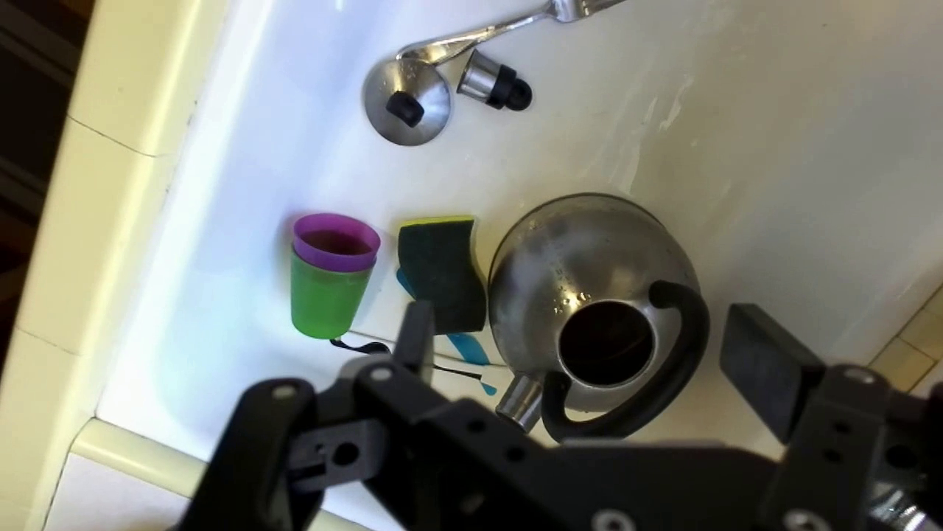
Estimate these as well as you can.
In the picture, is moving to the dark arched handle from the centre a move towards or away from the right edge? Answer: Towards.
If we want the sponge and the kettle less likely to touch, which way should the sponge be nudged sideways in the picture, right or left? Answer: Left.
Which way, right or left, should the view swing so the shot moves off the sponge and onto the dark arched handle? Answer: Right.
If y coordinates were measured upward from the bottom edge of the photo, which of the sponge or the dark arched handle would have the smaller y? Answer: The dark arched handle.
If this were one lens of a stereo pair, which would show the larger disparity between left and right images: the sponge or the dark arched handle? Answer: The dark arched handle.
